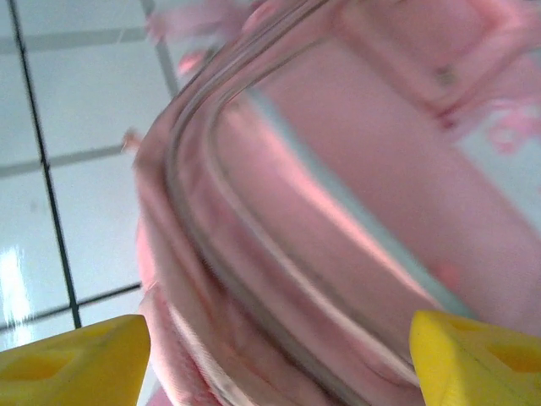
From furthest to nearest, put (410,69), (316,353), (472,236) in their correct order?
(410,69), (472,236), (316,353)

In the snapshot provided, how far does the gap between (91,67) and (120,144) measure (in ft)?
0.227

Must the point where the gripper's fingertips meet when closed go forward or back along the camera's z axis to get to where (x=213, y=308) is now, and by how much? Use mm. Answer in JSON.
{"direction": "forward", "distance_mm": 78}

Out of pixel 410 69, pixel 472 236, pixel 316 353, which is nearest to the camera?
pixel 316 353

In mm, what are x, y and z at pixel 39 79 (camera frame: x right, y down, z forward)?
(-170, -93, 244)

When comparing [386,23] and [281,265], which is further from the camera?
[386,23]

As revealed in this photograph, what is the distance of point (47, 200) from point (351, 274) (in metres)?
0.201

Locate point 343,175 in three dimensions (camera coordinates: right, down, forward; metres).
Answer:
(0.047, -0.020, 0.213)

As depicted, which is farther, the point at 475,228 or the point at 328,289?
the point at 475,228

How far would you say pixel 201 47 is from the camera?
0.933ft

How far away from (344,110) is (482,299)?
14.5cm

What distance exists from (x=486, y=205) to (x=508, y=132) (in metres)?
0.072

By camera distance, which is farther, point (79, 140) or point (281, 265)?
point (79, 140)

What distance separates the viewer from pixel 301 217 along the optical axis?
0.185 m

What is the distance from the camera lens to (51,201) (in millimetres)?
222

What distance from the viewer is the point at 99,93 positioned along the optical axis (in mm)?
252

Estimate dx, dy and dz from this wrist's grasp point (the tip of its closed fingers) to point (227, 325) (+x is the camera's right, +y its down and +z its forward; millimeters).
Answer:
(-24, 26, 78)

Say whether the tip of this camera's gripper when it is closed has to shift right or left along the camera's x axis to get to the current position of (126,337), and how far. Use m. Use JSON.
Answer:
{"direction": "left", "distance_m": 0.037}

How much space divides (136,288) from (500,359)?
0.670ft

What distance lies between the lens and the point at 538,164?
25.0 centimetres

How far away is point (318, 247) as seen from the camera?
0.595 feet

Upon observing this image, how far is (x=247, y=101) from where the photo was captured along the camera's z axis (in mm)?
202

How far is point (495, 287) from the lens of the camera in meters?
0.199

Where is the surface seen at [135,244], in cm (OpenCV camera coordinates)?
(-9.2, 2.6, 22.7)

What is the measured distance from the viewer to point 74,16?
265mm

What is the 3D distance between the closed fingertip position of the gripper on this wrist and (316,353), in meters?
0.090

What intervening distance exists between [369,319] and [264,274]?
2.34 inches
